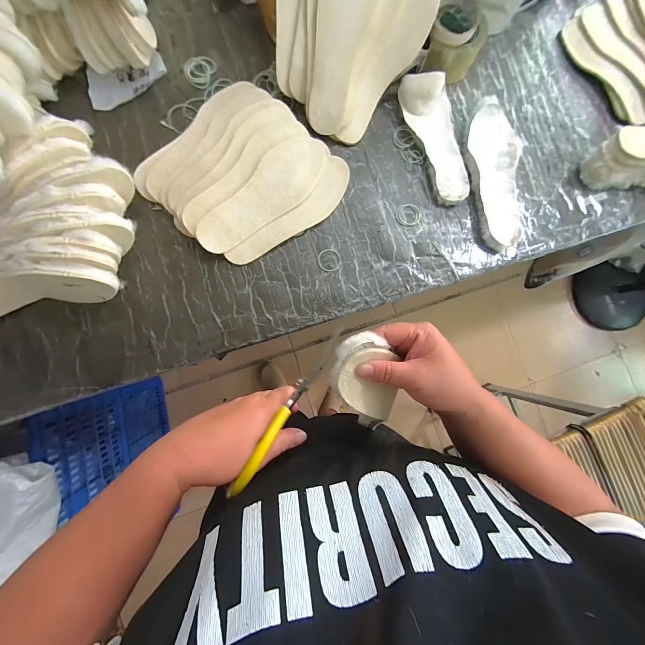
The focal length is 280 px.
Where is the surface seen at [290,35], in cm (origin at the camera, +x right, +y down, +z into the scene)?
(-5.3, -47.8, 46.8)

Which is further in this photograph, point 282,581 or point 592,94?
point 592,94

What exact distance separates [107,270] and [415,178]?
55.2cm

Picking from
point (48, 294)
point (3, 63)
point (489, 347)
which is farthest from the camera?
point (489, 347)

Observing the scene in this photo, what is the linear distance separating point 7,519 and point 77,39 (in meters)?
0.790

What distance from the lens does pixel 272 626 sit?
154mm

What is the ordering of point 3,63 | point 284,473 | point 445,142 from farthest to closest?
point 445,142
point 3,63
point 284,473

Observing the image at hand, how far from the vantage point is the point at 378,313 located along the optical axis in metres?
1.290

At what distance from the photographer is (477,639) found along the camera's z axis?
150 mm

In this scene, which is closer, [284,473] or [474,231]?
[284,473]

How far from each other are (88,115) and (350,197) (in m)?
0.484

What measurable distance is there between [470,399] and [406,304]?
1.100 m

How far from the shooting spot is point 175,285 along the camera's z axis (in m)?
0.492

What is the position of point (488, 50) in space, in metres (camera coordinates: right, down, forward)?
(0.338, -0.553, 0.573)

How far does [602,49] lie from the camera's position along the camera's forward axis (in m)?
0.567

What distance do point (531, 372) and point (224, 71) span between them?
1806 millimetres

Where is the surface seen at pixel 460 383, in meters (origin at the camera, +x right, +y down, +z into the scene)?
(0.122, 0.053, 0.248)

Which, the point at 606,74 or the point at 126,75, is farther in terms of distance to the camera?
the point at 606,74

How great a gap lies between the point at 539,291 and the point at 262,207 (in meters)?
1.505

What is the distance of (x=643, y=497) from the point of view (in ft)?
2.379

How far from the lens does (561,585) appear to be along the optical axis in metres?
0.172

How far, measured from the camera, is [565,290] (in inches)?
54.42

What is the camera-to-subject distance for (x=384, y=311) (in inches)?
50.84
